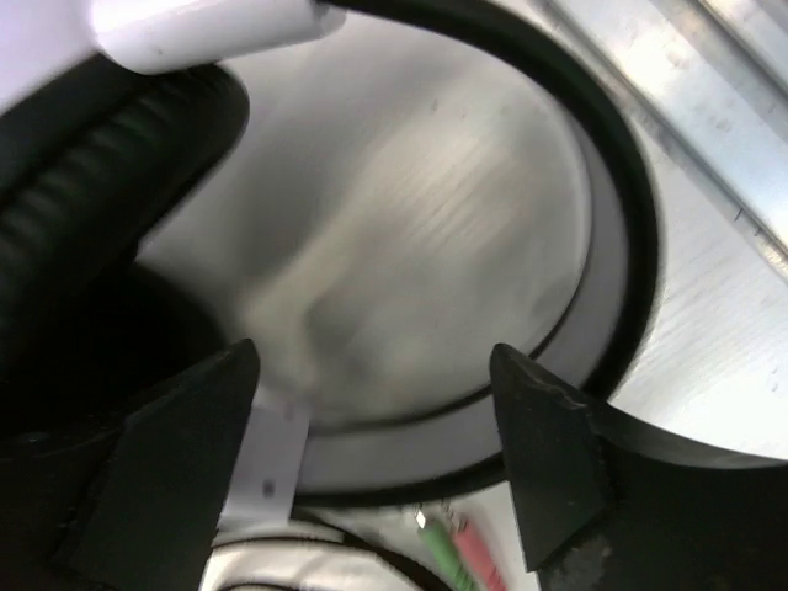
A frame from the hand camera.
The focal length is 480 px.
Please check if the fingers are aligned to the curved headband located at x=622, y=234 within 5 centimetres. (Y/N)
N

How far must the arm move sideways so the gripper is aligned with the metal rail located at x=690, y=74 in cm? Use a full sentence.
Seen from the wrist camera, the metal rail located at x=690, y=74 is offset from the fingertips by 9.2 centimetres to the right.

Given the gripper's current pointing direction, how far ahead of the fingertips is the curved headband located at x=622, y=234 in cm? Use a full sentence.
The forward offset of the curved headband located at x=622, y=234 from the gripper's fingertips along the gripper's pointing direction is 2.2 centimetres.

